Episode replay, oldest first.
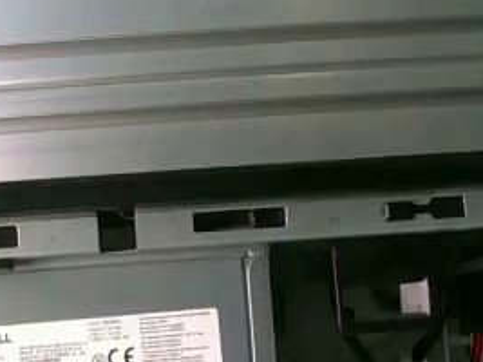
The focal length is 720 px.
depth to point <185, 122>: 15 inches.
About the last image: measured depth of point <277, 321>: 14 inches.
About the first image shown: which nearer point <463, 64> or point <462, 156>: Point <462, 156>.
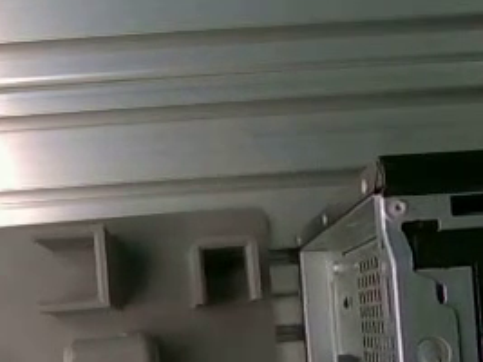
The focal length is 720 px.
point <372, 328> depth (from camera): 11 inches.
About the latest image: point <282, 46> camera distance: 16 inches.
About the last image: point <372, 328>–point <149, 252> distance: 5 inches.
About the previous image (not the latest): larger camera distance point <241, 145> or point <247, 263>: Point <241, 145>.
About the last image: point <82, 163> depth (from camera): 15 inches.
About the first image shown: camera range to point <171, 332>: 8 inches.
